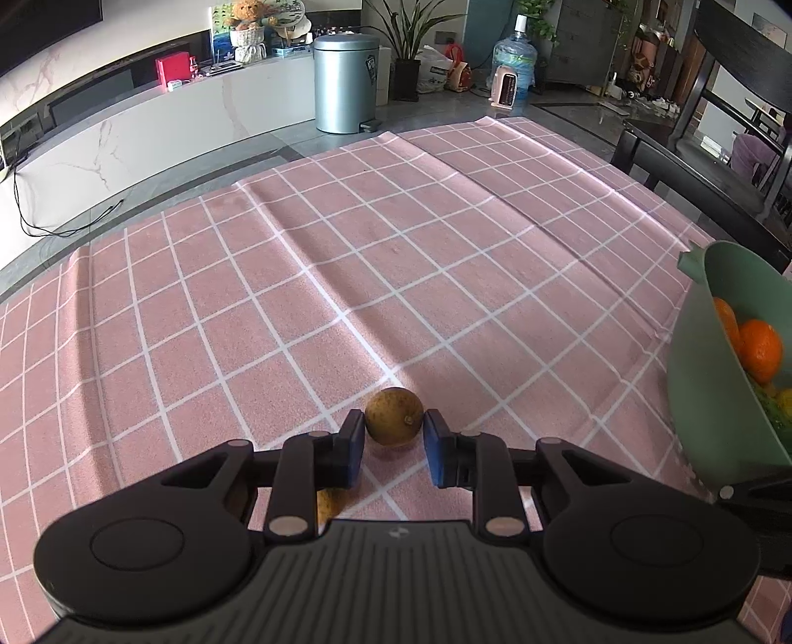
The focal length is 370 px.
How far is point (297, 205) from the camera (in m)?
0.285
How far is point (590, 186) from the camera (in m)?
0.361
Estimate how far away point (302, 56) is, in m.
1.167
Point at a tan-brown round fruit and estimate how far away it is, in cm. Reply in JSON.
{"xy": [394, 412], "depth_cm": 14.4}
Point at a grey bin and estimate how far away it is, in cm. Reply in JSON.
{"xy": [345, 59], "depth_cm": 106.3}
